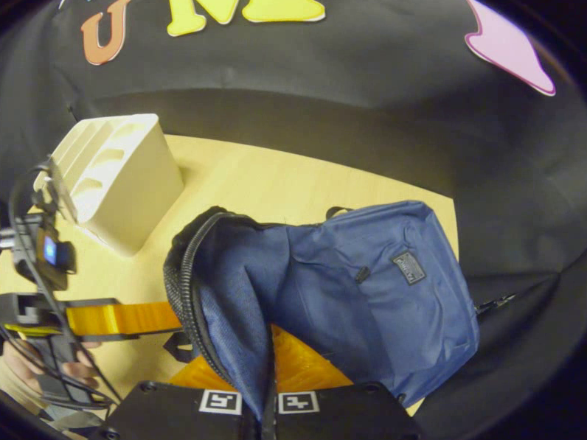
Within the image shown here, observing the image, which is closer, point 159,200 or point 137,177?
point 137,177

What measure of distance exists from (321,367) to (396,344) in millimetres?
217

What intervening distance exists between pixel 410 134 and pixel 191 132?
1.735 ft

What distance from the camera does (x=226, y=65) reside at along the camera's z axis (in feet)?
1.204

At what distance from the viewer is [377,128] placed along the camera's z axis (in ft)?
1.302

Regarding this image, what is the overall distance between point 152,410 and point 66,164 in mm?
627

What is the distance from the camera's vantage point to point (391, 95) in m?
0.322

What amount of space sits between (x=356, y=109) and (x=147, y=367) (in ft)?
2.003

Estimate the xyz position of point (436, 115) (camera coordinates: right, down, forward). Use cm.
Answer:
(24.2, -19.9, 31.3)

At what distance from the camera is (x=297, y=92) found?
1.262 feet

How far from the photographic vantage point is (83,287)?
33.9cm

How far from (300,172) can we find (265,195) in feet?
0.331

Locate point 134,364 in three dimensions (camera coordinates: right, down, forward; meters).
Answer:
(-0.258, 0.272, 0.269)

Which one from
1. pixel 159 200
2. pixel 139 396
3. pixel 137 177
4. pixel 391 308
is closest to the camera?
pixel 139 396

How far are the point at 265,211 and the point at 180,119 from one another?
38.2cm

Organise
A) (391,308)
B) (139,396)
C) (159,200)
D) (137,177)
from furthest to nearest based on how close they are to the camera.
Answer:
(159,200) > (137,177) > (391,308) > (139,396)

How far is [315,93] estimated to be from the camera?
0.376 metres

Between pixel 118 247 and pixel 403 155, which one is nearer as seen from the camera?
pixel 118 247

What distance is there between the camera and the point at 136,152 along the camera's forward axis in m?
0.318

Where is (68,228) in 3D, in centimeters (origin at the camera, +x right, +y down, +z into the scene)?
(-57.1, 0.6, 42.4)

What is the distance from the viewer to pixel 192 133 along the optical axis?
58.1 cm

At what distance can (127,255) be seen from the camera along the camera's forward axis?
0.375 meters

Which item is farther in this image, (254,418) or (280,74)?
(280,74)
